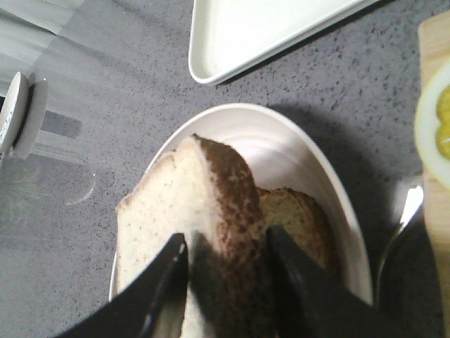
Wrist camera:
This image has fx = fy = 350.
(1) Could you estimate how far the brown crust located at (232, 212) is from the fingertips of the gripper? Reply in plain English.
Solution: Distance from the claw tips to the brown crust located at (232, 212) is estimated at 1.8 cm.
